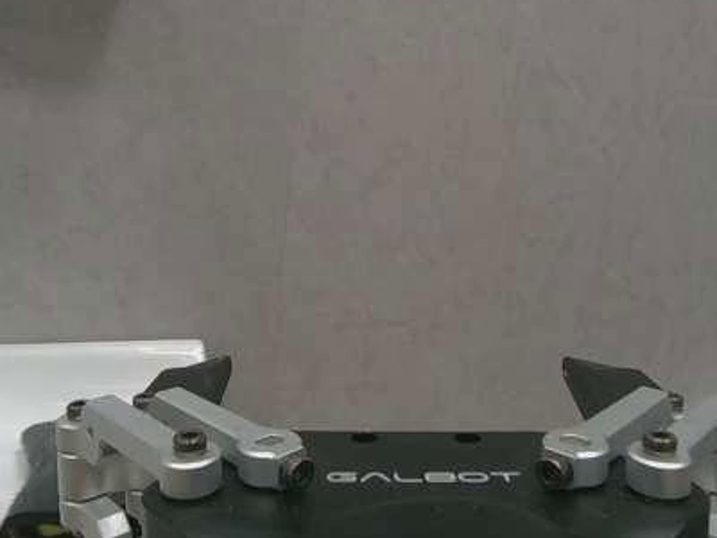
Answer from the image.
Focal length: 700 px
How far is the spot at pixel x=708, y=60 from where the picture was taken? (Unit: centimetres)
86.0 centimetres
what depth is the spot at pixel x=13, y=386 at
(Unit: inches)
25.2 inches
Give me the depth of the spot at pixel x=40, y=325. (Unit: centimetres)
66.7 centimetres
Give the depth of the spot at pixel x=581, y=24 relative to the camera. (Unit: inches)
31.0 inches
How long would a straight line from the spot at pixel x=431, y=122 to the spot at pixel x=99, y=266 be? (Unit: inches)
14.6 inches
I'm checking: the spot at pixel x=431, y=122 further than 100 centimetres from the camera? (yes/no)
No
